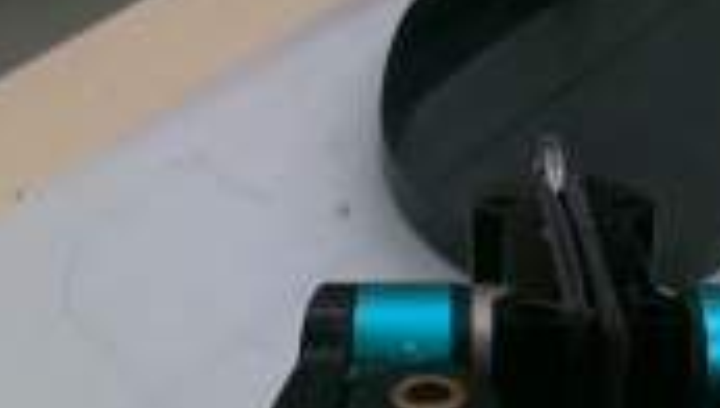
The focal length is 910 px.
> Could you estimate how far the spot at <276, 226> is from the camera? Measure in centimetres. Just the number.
33.1
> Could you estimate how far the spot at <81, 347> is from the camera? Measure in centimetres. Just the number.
30.9
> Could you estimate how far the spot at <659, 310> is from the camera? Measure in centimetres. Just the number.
8.0
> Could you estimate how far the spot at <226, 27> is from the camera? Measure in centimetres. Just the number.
42.2
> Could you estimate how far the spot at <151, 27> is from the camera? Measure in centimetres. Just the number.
43.1
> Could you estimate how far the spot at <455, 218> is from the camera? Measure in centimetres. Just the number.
29.4
